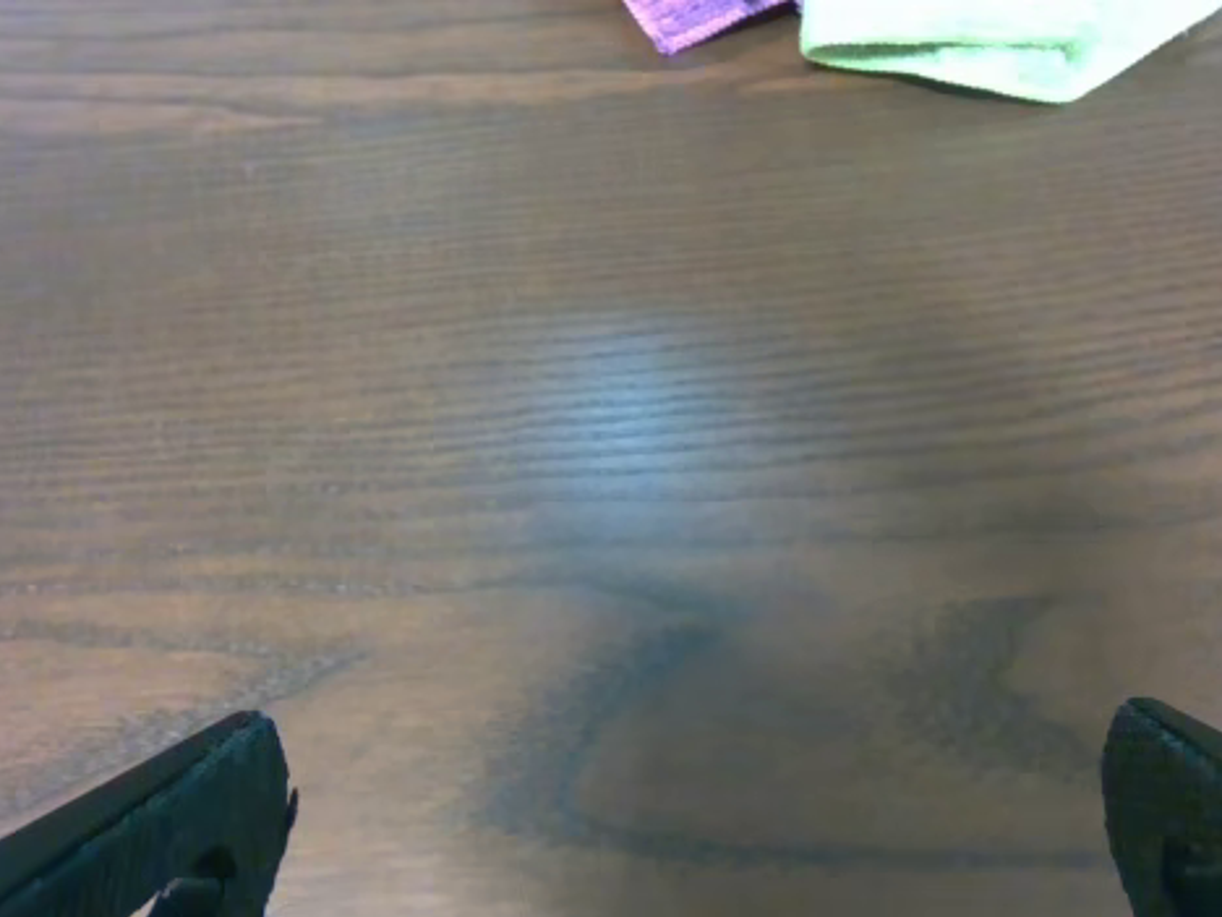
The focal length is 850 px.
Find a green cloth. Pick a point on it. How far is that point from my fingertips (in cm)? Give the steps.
Where the fingertips would meet: at (674, 778), depth ≈ 9.5 cm
Green cloth: at (1035, 50), depth ≈ 27.1 cm
Forward = object depth - fingertip depth = 27.1 - 9.5 = 17.6 cm
Right of the fingertips ≈ 11.6 cm
Down from the fingertips ≈ -16.9 cm
Total distance = √(forward² + right² + down²) = √(17.6² + 11.6² + (-16.9)²) = 27.0 cm
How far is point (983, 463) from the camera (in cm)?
21.0
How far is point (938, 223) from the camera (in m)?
0.249
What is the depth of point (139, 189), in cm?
26.0
